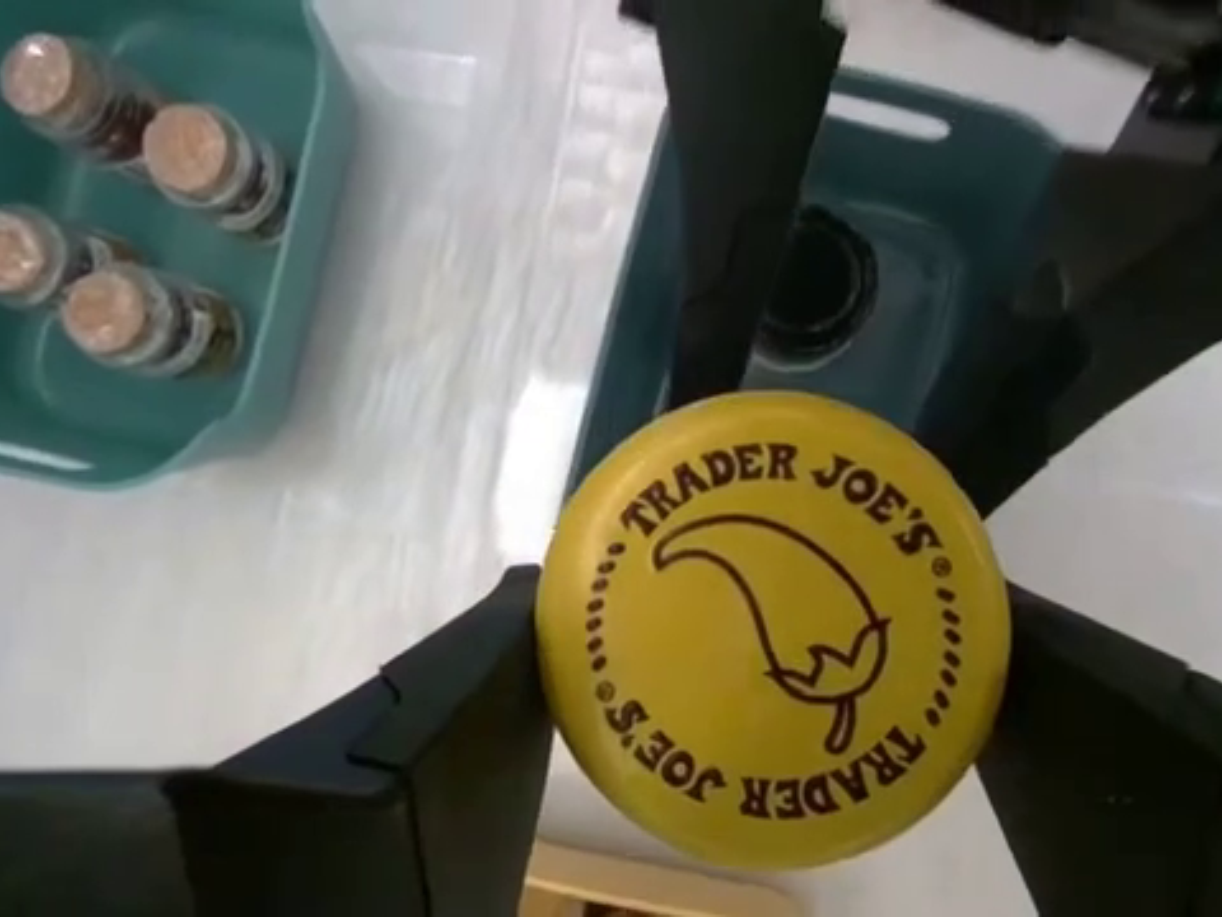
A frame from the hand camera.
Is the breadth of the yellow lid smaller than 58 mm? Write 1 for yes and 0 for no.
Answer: 1
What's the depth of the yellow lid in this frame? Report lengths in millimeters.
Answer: about 79 mm
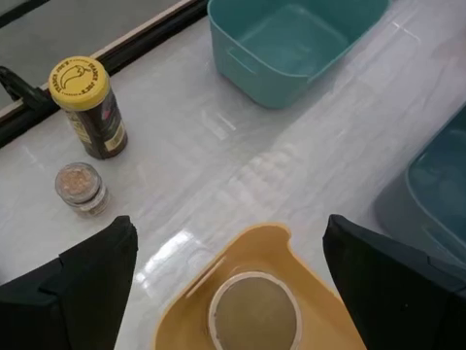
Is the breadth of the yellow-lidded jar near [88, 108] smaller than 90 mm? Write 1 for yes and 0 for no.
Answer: 1
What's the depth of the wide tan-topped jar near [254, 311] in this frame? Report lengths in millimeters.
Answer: about 198 mm
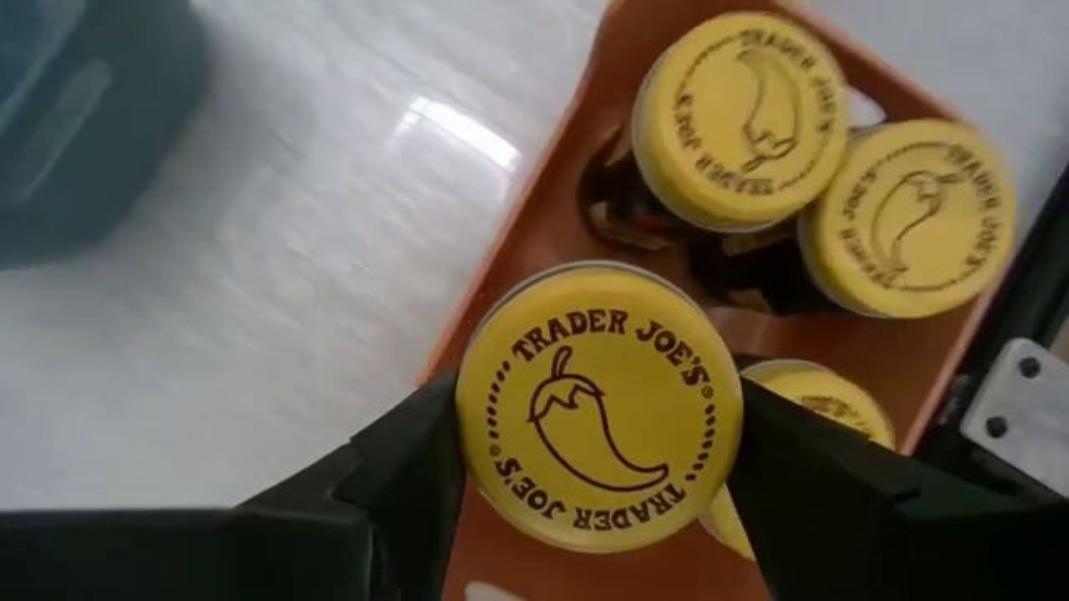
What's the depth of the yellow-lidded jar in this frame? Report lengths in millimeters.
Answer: about 85 mm
